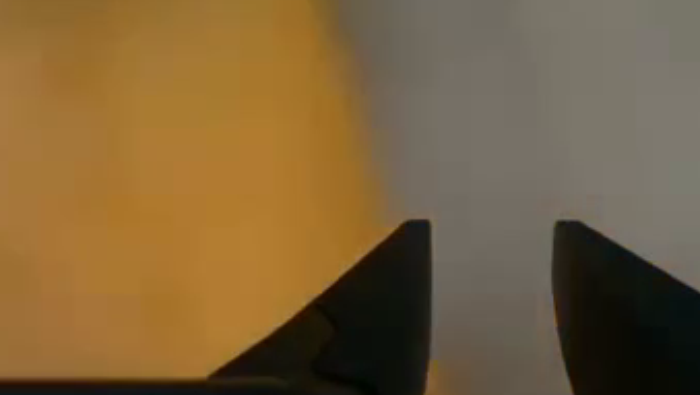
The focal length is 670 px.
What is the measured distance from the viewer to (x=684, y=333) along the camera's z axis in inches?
2.56

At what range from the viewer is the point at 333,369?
0.063 m

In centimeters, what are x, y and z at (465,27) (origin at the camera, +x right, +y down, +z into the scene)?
(3.2, -4.7, 17.9)

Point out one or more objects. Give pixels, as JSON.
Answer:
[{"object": "towel", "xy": [87, 137]}]

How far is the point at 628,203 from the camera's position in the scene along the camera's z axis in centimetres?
15.8

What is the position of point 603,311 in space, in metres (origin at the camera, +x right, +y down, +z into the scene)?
(0.031, 0.014, 0.080)

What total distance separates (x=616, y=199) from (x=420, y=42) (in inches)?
2.63

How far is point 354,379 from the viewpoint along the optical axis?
0.061 metres

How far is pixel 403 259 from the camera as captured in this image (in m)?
0.090

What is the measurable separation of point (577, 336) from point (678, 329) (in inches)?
1.00

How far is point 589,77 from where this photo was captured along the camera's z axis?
0.170 m

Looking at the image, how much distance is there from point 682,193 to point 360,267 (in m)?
0.107

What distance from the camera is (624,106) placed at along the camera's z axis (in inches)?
6.52

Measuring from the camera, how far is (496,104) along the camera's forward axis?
0.561 feet

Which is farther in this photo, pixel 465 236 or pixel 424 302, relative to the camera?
pixel 465 236

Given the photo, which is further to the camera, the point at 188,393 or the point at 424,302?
the point at 424,302

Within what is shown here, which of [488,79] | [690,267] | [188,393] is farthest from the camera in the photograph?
[488,79]
